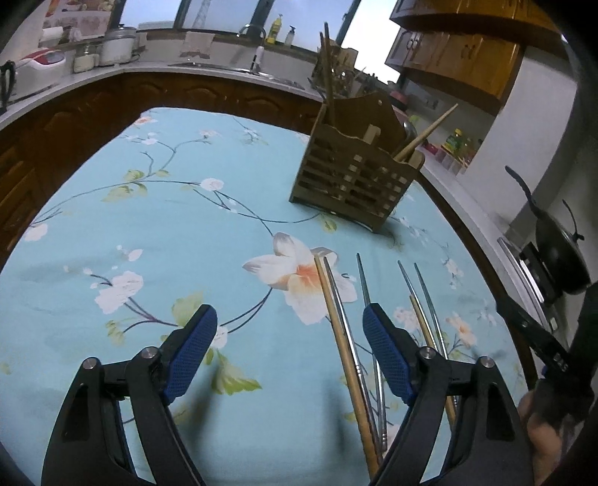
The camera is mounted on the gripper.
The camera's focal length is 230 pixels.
From the viewpoint of this photo, pixel 196,84 is 927 mm away.
The estimated depth of the floral tablecloth at pixel 157,232 from the camera is 201 mm.
The slatted wooden holder at pixel 355,187 lies at roughly 285 mm from the camera.
Between the slatted wooden holder at pixel 355,187 and the floral tablecloth at pixel 157,232, the distance is 240 mm.
Of the wooden chopstick at pixel 338,337 and pixel 147,82, the one in front from the camera's view is the wooden chopstick at pixel 338,337.
The camera sees pixel 149,82 at a depth of 851 mm.
